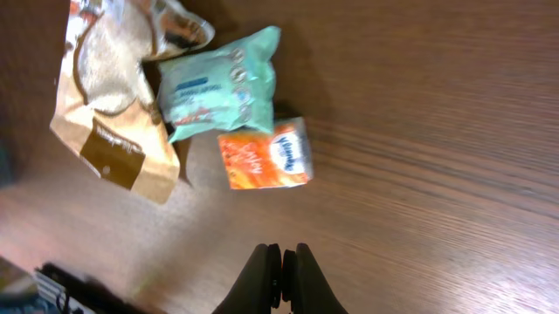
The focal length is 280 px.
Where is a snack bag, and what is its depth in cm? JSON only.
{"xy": [266, 158], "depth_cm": 23.4}
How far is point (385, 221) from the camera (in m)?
0.233
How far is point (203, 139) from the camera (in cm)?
29.0
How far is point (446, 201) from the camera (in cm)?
20.9
